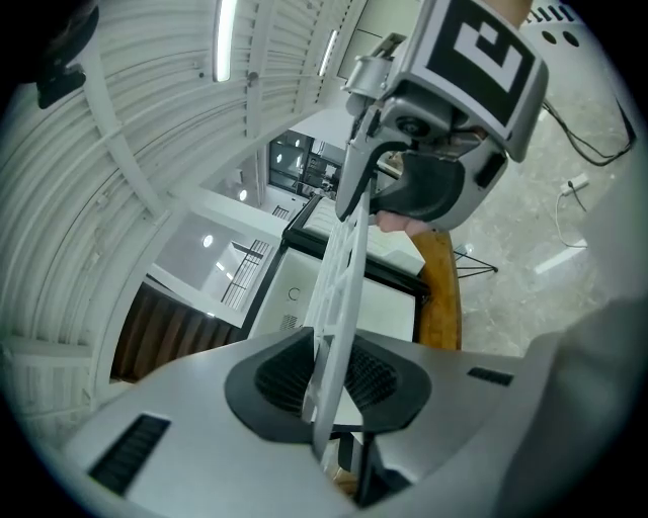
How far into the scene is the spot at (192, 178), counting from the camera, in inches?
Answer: approximately 53.9 in
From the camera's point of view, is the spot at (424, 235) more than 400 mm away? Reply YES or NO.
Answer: YES
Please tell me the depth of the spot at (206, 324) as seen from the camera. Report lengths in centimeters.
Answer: approximately 182.2 cm
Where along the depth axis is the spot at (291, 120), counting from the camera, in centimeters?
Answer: approximately 273.5 cm
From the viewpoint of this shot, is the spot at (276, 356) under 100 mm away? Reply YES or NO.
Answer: YES
